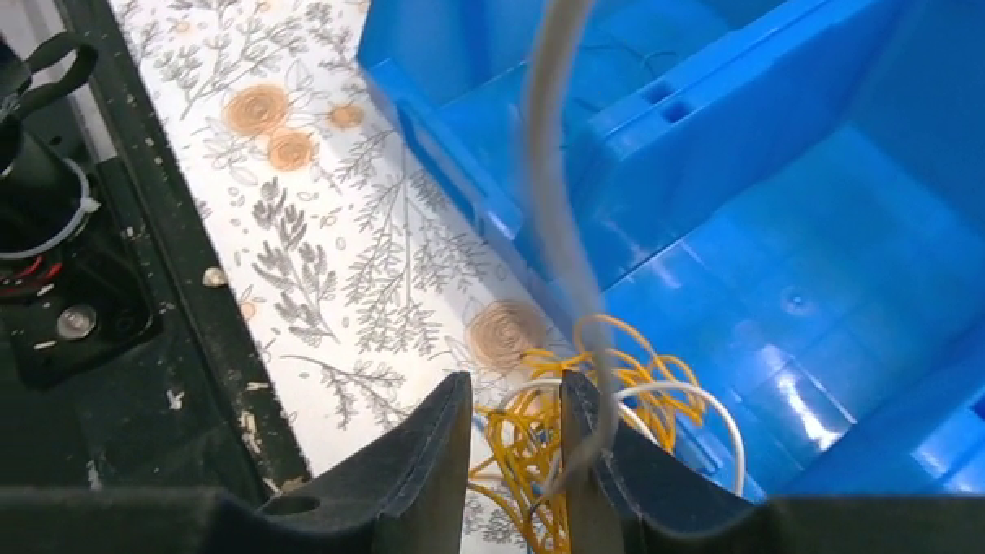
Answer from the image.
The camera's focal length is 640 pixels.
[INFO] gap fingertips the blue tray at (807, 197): 0.267 m.
